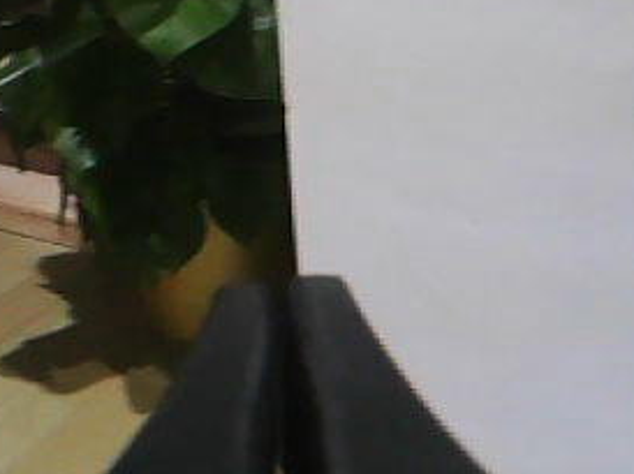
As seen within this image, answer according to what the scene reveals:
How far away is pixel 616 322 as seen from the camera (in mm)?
944

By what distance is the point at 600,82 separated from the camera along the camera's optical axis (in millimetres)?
891

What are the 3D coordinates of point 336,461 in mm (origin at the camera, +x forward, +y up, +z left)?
(86, -16, -1)

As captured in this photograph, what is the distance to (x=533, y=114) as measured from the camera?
3.011 feet

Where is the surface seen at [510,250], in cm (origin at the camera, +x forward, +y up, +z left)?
(95.6, -1.0, -15.8)

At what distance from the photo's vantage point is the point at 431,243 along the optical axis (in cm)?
97.4

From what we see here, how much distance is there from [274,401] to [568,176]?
0.86 m

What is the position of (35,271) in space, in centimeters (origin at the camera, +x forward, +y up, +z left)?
(223.0, -6.7, 54.2)

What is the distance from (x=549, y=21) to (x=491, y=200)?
15.6 cm

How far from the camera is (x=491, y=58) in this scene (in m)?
0.91

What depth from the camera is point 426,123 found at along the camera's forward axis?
945 millimetres

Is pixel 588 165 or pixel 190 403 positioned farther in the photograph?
pixel 588 165

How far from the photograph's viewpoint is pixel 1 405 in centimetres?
225.6

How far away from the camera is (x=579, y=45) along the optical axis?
2.899 ft

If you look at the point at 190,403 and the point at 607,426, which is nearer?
the point at 190,403

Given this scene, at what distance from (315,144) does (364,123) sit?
4.6 centimetres

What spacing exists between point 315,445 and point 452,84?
0.85 metres

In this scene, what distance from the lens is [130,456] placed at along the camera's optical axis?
0.09 meters

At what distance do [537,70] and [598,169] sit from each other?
91 millimetres
